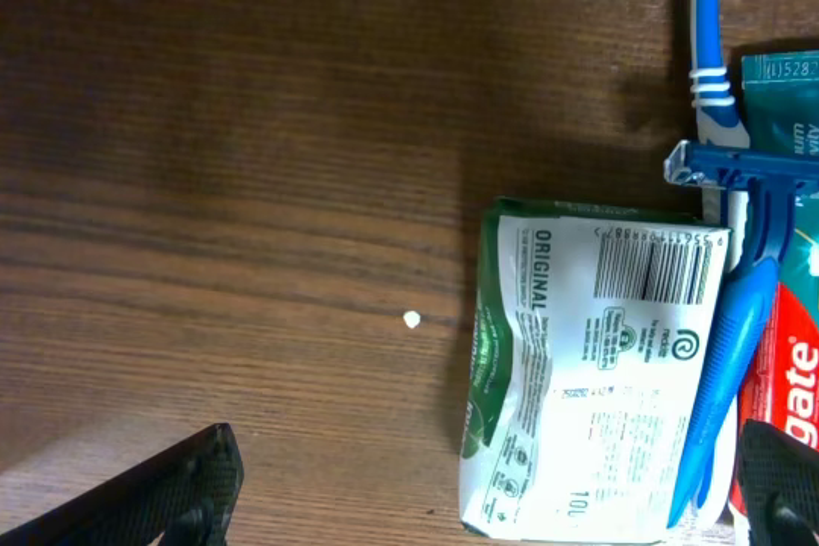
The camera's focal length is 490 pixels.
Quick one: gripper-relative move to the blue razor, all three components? 66 mm right, then 45 mm up, then 36 mm forward
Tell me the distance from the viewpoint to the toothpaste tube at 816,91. 118 mm
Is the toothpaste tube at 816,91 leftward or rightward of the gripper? right
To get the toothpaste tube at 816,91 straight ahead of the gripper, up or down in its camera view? up
